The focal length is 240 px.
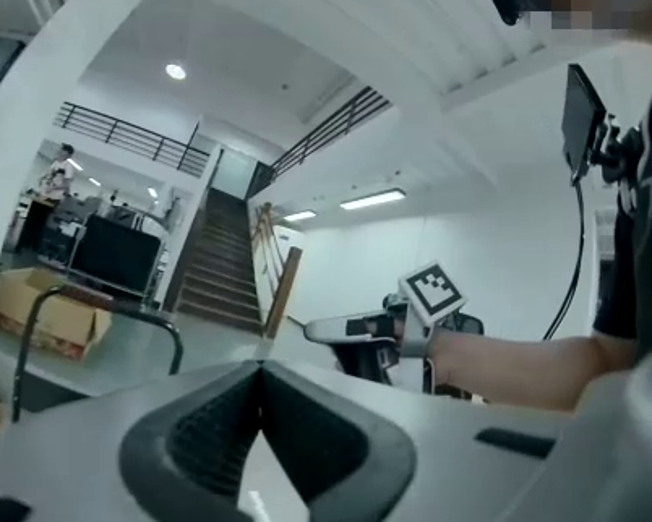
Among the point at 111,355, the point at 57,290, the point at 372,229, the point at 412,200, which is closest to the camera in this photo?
the point at 57,290

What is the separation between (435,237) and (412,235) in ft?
1.22

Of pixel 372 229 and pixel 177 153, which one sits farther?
pixel 177 153

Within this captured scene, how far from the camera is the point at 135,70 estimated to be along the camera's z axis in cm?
420.3

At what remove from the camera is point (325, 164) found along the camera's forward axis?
345.1 centimetres

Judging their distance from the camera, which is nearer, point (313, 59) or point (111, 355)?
point (111, 355)

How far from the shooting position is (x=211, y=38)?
375.9 cm

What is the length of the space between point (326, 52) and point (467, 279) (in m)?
2.52

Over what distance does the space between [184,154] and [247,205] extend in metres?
2.43

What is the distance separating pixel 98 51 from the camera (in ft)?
2.18

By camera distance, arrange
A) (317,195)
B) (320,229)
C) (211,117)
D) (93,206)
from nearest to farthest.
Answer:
(93,206) → (317,195) → (320,229) → (211,117)

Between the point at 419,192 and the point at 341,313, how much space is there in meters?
2.23

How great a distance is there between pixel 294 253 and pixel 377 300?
1.38 metres

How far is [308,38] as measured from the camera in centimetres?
129.6

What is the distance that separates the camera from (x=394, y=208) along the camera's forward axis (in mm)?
3841

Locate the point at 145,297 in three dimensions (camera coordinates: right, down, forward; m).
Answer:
(-1.739, 0.398, 1.969)

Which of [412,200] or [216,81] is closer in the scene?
[412,200]

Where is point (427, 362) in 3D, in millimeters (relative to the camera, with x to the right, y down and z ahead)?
(120, 116, 279)

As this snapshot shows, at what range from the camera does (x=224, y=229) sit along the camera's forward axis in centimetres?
487.0

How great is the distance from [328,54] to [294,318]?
15.612 feet

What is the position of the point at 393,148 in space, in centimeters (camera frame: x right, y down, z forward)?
(74.2, -115.5, 246.4)

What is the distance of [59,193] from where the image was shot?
81.53 inches

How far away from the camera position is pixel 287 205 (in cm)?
563.3
